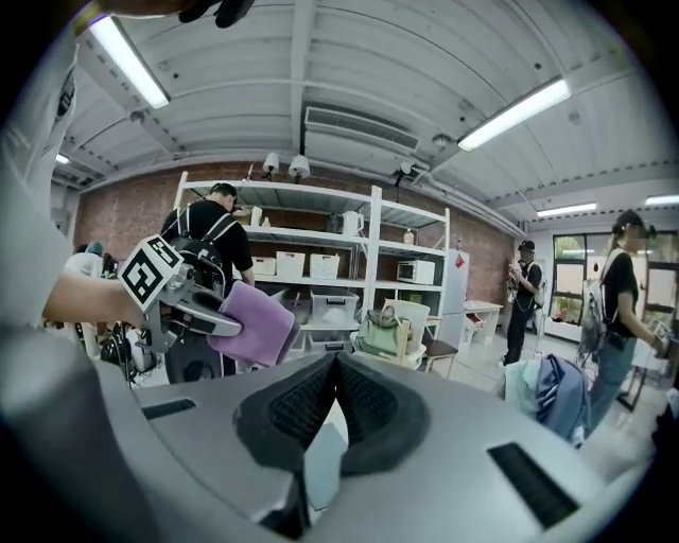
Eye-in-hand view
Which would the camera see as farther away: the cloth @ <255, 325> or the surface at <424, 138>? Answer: Probably the surface at <424, 138>.
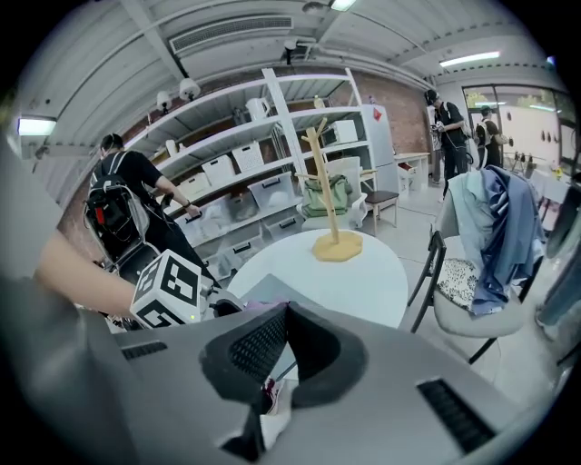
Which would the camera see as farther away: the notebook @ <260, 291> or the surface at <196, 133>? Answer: Probably the surface at <196, 133>.
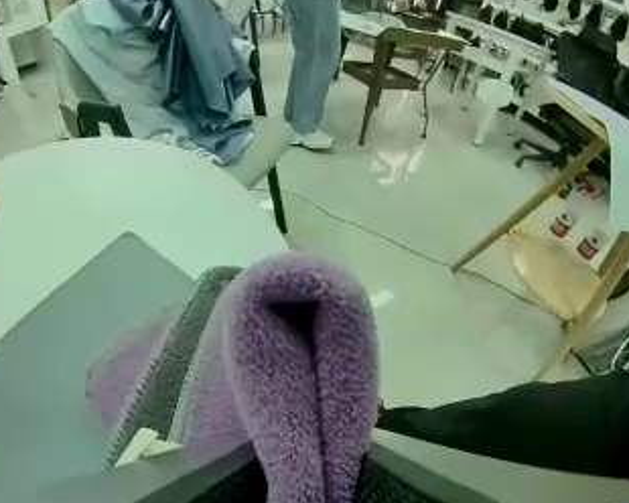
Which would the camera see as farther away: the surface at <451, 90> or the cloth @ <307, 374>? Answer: Probably the surface at <451, 90>.
